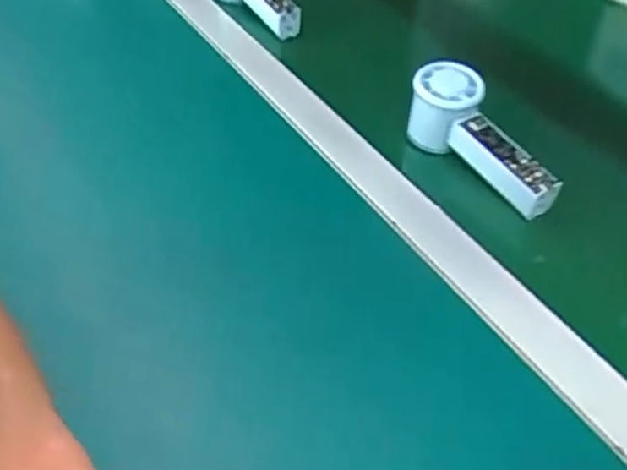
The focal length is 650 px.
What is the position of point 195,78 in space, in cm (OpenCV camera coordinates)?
(-13.7, -18.2, 75.9)

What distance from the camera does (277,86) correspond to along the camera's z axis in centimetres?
70.8

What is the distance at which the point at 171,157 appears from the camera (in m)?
0.936

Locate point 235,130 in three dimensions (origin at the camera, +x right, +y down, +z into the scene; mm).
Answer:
(-90, -120, 750)

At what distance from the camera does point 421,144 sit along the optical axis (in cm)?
55.9

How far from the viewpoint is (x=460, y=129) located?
0.524 metres

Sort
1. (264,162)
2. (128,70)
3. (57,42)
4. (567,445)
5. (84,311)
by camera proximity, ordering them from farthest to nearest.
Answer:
(84,311) → (57,42) → (128,70) → (264,162) → (567,445)

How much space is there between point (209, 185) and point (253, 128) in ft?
0.743

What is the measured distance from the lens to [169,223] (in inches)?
41.97

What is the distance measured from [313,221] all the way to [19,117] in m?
0.620

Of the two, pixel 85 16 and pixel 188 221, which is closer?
pixel 85 16

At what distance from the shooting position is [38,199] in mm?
1175

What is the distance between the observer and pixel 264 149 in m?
0.731

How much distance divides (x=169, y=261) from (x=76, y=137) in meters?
0.251

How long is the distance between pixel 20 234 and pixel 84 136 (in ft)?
1.020

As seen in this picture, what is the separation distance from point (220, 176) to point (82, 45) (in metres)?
0.279

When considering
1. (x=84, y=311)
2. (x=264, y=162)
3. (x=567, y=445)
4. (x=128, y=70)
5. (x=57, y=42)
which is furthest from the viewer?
(x=84, y=311)

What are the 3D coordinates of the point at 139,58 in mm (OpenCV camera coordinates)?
(-220, -223, 825)

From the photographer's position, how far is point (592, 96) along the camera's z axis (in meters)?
1.002

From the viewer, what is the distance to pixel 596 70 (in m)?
0.931

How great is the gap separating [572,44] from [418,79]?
0.403 meters

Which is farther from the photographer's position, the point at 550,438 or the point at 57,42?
the point at 57,42

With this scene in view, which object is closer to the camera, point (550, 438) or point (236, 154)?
point (550, 438)
